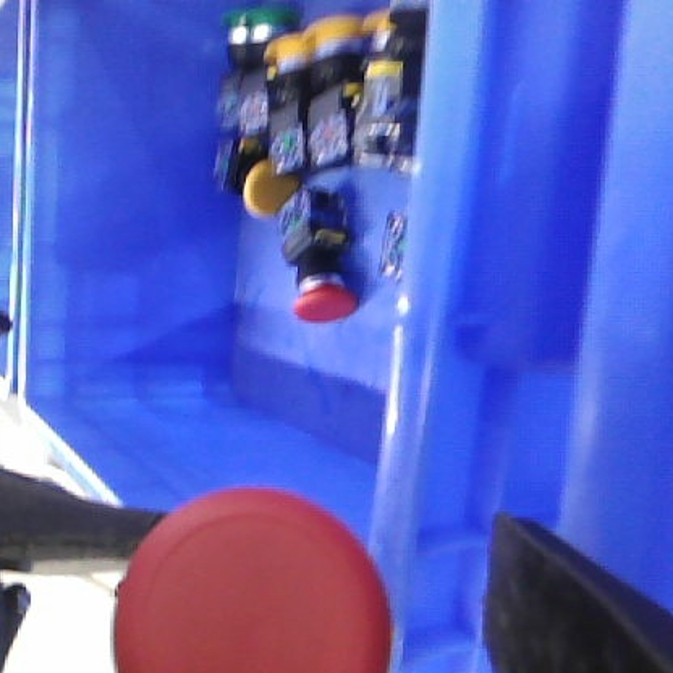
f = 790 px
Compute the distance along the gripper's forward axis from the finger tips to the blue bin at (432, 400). 6 cm
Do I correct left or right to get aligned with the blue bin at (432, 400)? right
